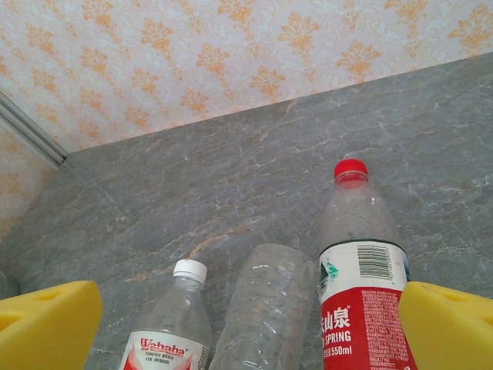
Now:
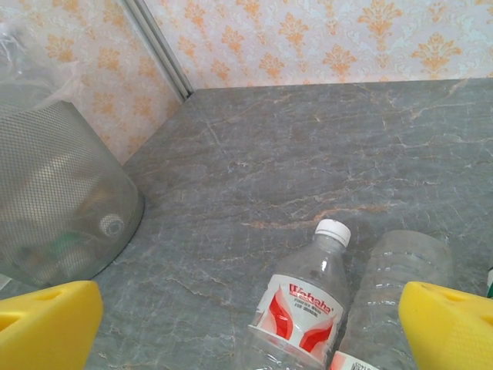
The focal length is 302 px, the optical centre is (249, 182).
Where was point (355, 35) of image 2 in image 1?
[199, 77]
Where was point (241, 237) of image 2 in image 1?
[125, 295]
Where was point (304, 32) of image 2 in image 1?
[155, 82]
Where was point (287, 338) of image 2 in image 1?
out of view
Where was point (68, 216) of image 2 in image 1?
out of view
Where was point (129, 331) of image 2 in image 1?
out of view
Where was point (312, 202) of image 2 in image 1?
[187, 239]
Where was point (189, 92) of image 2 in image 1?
[64, 157]
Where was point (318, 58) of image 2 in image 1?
[176, 102]
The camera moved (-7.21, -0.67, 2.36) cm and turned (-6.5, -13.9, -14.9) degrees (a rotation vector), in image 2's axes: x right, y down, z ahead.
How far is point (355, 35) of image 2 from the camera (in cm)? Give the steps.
Match in image 1: (199, 77)
Lens distortion: small
Corrected for the turn = (199, 77) rotated by (6.5, 13.9, 14.9) degrees = (306, 37)
Disparity in x = 306 - 355 = -49 px
Pixels from centre = 306 - 249 = 57 px
Depth = (focal length × move right - pixels from centre × move ahead) / disparity = (302 × (-7.21) - 57 × 2.36) / (-49) = (-2177.42 - 134.52) / (-49) = -2311.94 / (-49) = 47.2 cm
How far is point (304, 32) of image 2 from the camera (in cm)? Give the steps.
Match in image 1: (155, 82)
Lens distortion: small
Corrected for the turn = (155, 82) rotated by (6.5, 13.9, 14.9) degrees = (261, 35)
Disparity in x = 261 - 304 = -43 px
Pixels from centre = 261 - 249 = 12 px
Depth = (focal length × move right - pixels from centre × move ahead) / disparity = (302 × (-7.21) - 12 × 2.36) / (-43) = (-2177.42 - 28.32) / (-43) = -2205.74 / (-43) = 51.3 cm
